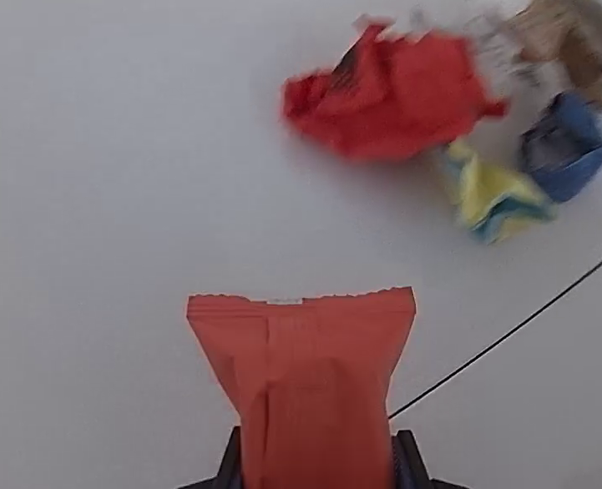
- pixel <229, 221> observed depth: 19.7 cm
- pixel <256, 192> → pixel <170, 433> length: 9.7 cm
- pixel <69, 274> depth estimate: 19.0 cm
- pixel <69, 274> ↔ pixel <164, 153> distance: 6.4 cm
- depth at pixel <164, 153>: 21.2 cm
